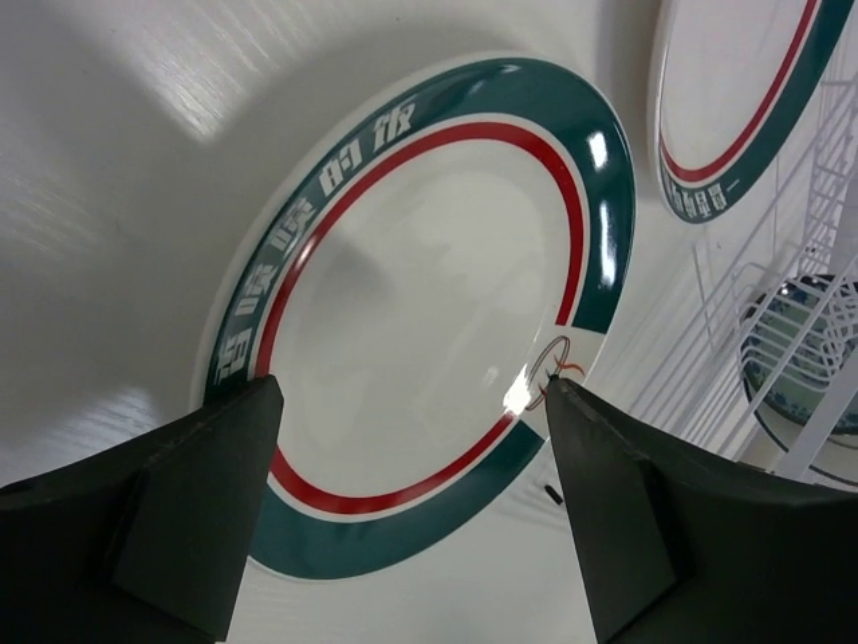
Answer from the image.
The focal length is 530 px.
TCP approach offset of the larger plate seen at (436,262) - 5.4 cm
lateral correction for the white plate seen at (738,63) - right
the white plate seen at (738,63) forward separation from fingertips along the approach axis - 19.6 cm
